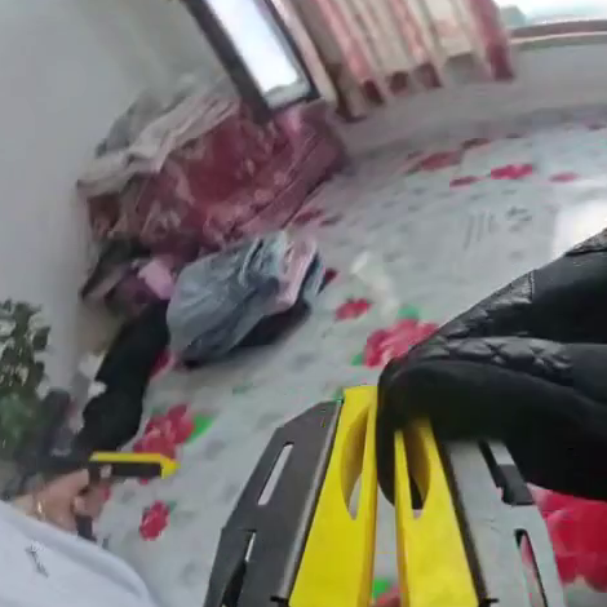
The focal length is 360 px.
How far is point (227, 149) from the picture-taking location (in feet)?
5.99

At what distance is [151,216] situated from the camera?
158.6 cm

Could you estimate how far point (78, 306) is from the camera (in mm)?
1693

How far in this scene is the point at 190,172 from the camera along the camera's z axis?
1.67 meters

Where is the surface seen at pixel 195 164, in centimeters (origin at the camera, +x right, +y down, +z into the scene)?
(-52.1, -67.4, 169.2)

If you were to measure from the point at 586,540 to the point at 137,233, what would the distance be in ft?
6.06

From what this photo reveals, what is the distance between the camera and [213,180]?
1751 millimetres

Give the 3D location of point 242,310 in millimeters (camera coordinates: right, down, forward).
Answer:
(-170, 16, 1009)

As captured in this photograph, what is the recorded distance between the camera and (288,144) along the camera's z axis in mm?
2061

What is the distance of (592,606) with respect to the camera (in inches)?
8.92

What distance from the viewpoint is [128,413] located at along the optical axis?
3.637 feet

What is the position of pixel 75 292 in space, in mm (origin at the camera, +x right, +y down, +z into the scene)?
(-1157, -114, 1694)

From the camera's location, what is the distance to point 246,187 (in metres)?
1.87
